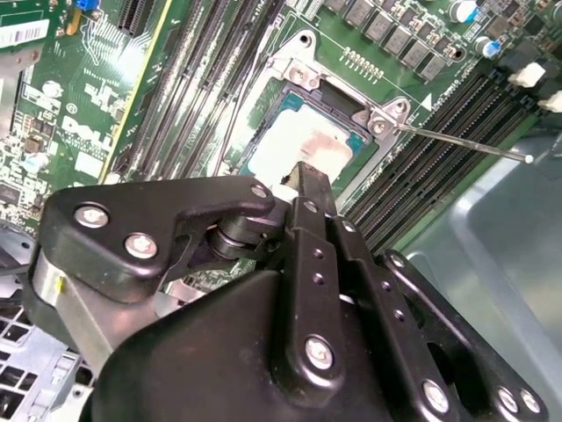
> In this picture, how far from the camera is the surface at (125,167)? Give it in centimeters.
18.3
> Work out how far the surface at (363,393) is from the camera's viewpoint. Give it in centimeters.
6.9
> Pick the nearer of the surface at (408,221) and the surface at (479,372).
surface at (479,372)
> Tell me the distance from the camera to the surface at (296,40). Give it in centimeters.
15.4
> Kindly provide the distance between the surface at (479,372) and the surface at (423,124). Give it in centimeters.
12.3
